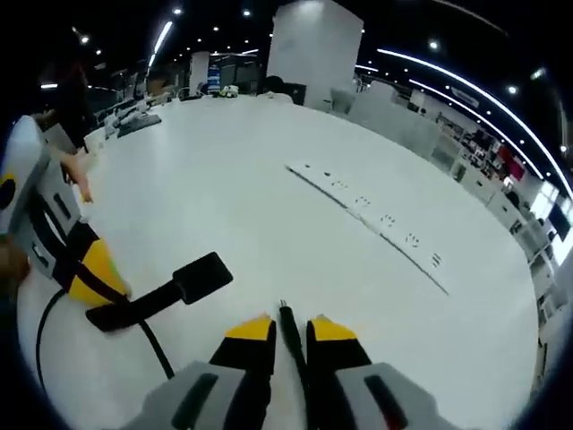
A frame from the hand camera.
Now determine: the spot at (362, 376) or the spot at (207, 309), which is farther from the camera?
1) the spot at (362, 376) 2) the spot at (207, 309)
2
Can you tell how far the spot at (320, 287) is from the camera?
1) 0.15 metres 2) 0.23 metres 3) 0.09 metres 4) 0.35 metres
1
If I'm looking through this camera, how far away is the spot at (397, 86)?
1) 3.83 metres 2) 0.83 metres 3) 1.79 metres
1
